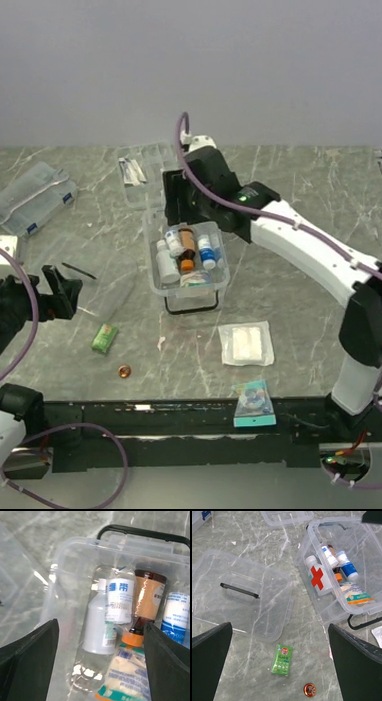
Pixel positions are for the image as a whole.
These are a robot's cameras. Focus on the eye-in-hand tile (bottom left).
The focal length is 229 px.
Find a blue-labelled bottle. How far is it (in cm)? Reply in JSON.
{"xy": [176, 616], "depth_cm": 29.0}
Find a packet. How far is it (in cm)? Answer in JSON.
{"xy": [129, 681], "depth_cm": 28.3}
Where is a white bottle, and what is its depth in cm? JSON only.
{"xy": [99, 629], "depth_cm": 30.0}
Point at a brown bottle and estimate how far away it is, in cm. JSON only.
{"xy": [149, 597], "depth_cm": 28.9}
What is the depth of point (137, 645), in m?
0.302
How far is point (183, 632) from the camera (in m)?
0.289
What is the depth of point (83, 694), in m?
0.350
